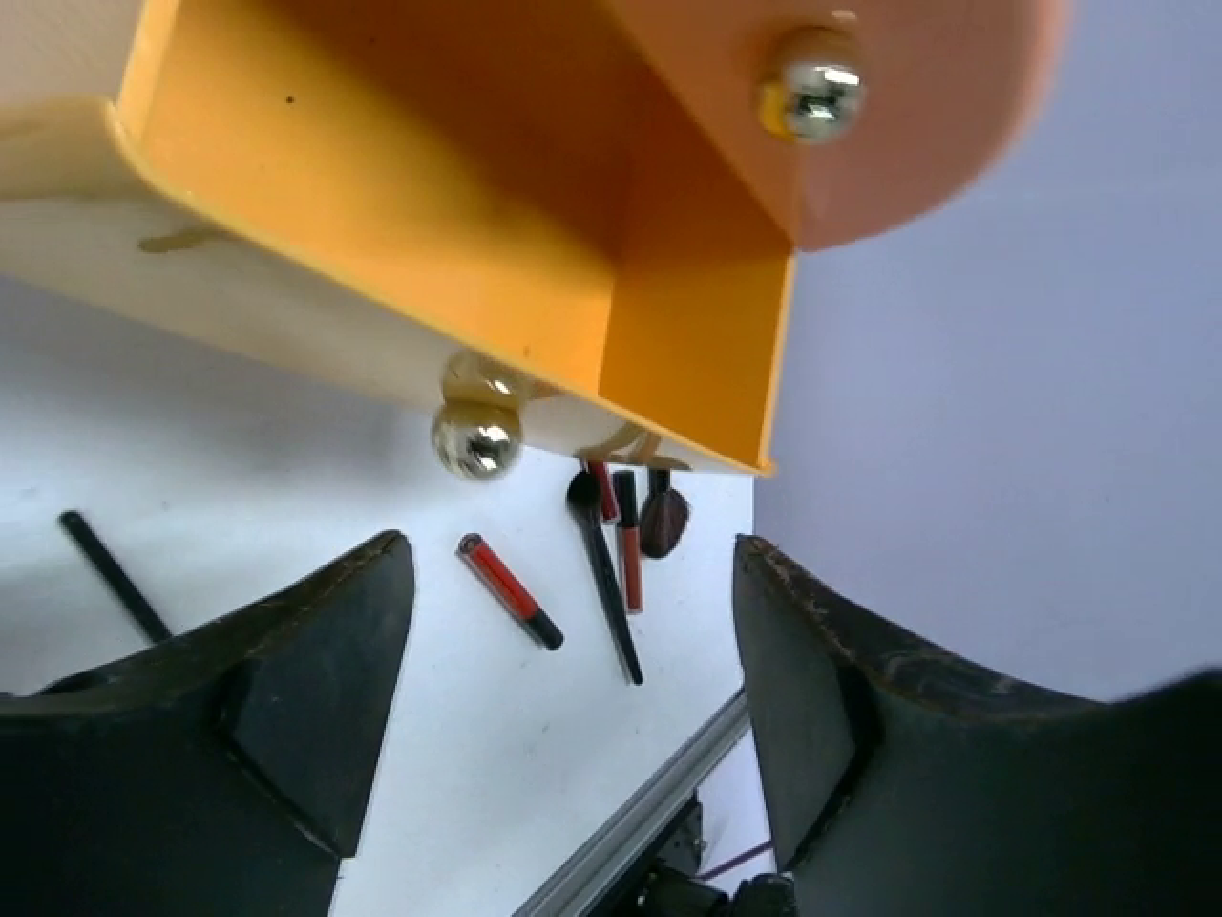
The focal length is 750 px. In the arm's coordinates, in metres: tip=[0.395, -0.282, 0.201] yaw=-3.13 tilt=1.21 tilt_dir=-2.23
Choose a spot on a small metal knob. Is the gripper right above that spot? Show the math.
Small metal knob: pixel (478, 438)
Spot straight below the gripper: (115, 496)
Gap right in the picture ~ 0.016 m
Gap up in the picture ~ 0.022 m
Picture right, in the arm's axes = (cos(yaw), sin(yaw)) = (cos(-3.13), sin(-3.13)) = (-1.000, -0.012)
Picture up, in the arm's axes = (-sin(yaw), cos(yaw)) = (0.012, -1.000)
Move = gap right * picture right + gap up * picture up = 0.016 * (-1.000, -0.012) + 0.022 * (0.012, -1.000) = (-0.016, -0.022) m
Goal = tip + move = (0.395, -0.282) + (-0.016, -0.022) = (0.379, -0.304) m
Distance to move = sqrt((-0.016)**2 + (-0.022)**2) = 0.027 m
Lined up (within 0.02 m)? 0.027 >= 0.02, so no
